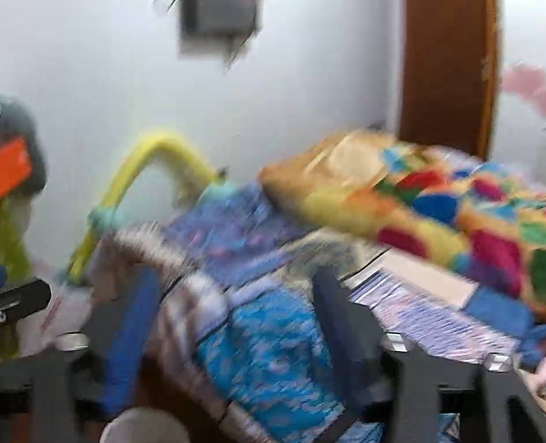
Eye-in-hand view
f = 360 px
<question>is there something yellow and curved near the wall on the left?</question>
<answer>yes, there's a curved yellow thing by the wall on the left.</answer>
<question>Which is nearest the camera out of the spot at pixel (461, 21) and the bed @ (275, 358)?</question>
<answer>Pretty sure it's the bed @ (275, 358).</answer>
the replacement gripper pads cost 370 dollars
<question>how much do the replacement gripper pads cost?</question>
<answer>they cost 370 dollars.</answer>
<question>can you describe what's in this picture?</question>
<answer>it's a blurry shot of dark gripper parts in front of a pile of patterned blue fabrics and a colorful quilt-like cover, with a pale wall and a brown panel behind.</answer>
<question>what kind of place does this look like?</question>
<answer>it looks like an indoor room with pale walls and lots of fabric spread around.</answer>
